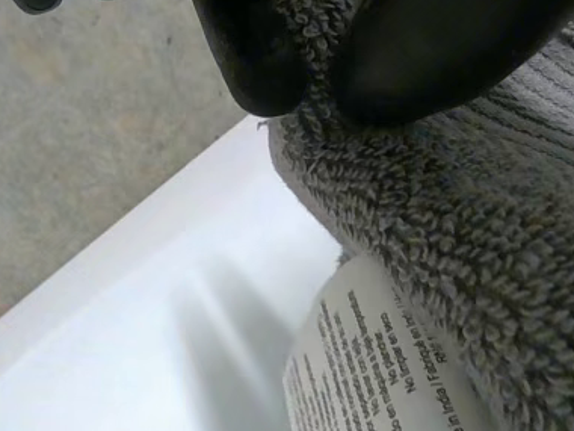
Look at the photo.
From where this photo was taken, how far away is the surface at [274, 262]?
=> approx. 0.316 m
Give me the range from the camera to the surface at [85, 297].
=> approx. 0.449 m
How far off is the surface at [209, 380] from the surface at [266, 406]?
=> approx. 0.043 m
Check whether the surface at [148, 147] lies at a greater depth than the surface at [266, 406]. (yes/no)
=> yes
Quick one: the surface at [209, 380] or the surface at [3, 76], which is farther out from the camera?
=> the surface at [3, 76]
